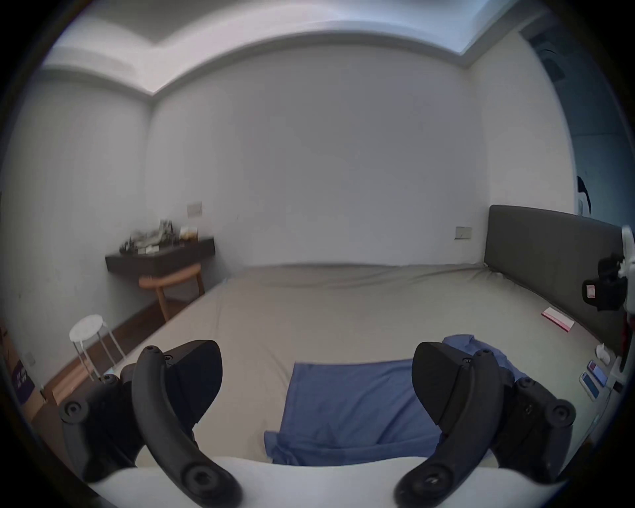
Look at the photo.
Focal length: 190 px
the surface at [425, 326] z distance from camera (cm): 60
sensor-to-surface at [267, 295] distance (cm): 93
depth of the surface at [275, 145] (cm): 118
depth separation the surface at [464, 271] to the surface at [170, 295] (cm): 45
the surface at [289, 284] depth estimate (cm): 106
